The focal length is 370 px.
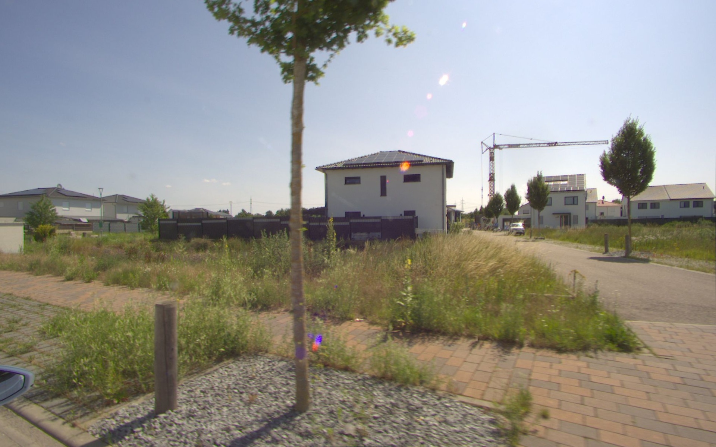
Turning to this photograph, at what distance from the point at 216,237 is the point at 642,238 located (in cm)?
2999

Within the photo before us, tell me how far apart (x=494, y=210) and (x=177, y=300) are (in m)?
62.6

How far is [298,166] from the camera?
268 centimetres

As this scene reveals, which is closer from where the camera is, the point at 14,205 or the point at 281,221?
the point at 281,221

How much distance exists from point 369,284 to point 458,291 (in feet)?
5.46

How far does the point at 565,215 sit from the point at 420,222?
38.2 m

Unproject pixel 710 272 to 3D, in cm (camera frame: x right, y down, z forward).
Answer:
(1006, 116, 1045)

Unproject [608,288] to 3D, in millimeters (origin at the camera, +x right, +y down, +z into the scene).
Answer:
(5213, 1171, 7639)

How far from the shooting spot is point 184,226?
32825mm

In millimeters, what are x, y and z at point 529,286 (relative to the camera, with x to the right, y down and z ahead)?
(2965, 937, 6356)

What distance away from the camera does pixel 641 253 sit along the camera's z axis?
1652 cm

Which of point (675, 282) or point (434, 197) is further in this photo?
point (434, 197)

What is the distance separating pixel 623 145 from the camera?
1648 centimetres

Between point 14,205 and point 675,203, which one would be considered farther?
point 675,203

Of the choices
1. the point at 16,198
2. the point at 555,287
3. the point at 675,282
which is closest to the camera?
the point at 555,287

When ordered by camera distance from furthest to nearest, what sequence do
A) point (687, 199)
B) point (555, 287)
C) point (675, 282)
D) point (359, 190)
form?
point (687, 199) > point (359, 190) > point (675, 282) > point (555, 287)

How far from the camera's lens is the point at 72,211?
58.9 metres

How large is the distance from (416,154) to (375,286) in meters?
28.2

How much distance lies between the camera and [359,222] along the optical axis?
28.9m

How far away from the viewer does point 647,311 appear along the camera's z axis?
5.69m

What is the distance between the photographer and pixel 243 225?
31.4 meters

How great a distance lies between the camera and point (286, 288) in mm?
6370

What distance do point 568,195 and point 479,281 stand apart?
59840 millimetres
